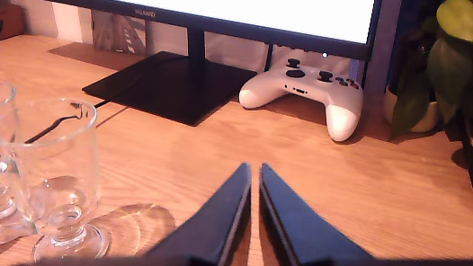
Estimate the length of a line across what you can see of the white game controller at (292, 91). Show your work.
Physical size ≈ 14.5 cm
Edges: (253, 77), (360, 116)
Size in pixels = sqrt((360 - 253)^2 + (116 - 77)^2) = 114 px
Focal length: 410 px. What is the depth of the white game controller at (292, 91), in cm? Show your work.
Distance = focal length * physical size / size in pixels = 410 * 14.5 / 114 = 52.1 cm
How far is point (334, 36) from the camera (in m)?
0.40
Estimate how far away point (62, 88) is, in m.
0.57
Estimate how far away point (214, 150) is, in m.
0.44
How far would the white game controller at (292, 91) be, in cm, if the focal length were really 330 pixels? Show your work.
Distance = focal length * physical size / size in pixels = 330 * 14.5 / 114 = 42.0 cm
